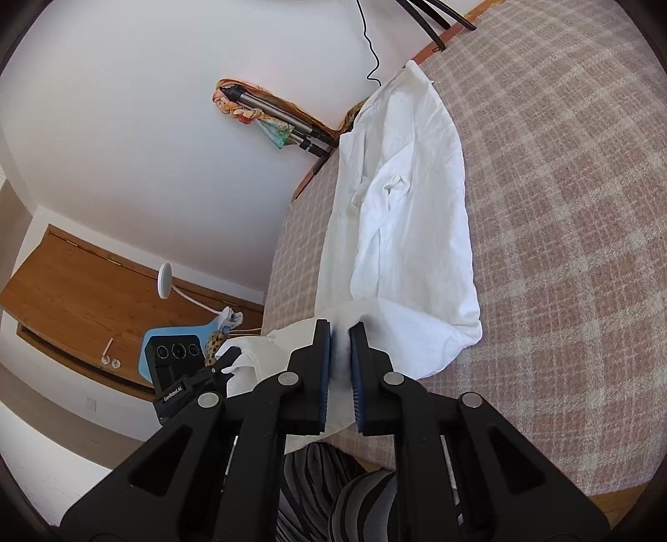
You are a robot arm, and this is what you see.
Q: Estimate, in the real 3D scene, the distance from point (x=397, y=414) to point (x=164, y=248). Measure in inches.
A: ~66.4 inches
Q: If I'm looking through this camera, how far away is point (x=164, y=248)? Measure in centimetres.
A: ~135.2 centimetres
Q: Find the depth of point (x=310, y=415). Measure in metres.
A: ~0.067 metres
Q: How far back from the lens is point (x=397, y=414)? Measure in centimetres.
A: ~6.7 centimetres
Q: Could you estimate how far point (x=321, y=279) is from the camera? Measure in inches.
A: ~14.3 inches
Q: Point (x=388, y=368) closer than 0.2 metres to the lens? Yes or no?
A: Yes
